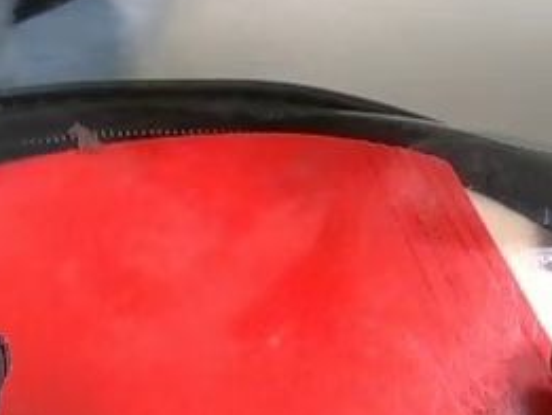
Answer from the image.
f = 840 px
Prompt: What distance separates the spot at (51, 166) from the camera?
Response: 0.141m.

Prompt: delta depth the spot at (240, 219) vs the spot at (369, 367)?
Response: 0.022m.

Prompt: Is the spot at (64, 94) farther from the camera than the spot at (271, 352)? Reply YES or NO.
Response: YES.

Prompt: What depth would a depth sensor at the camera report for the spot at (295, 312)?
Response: 0.120m.

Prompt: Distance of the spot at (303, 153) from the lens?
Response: 0.144m.

